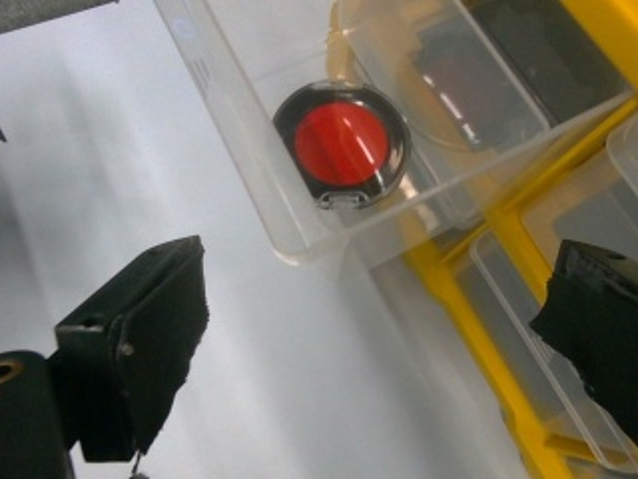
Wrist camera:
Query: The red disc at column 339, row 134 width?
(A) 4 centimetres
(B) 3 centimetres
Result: (A) 4 centimetres
